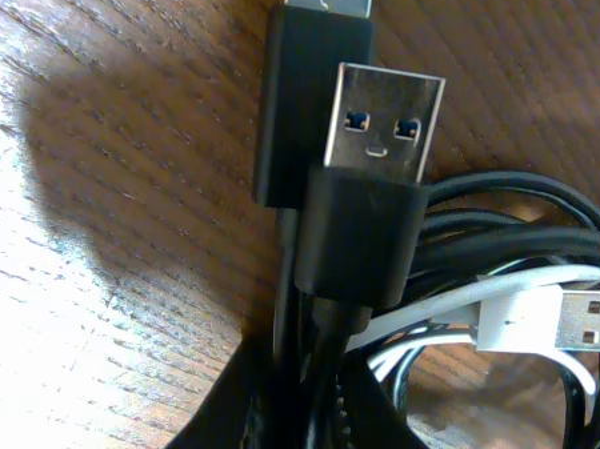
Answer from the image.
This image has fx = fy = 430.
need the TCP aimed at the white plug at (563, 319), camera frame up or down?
To aim directly at the white plug at (563, 319), the end effector must shift, in its own camera frame, up.
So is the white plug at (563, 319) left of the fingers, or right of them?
Relative to my fingers, the white plug at (563, 319) is on my right.
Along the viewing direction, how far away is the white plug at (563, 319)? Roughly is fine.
The distance from the camera to the white plug at (563, 319) comes out to 7 centimetres.
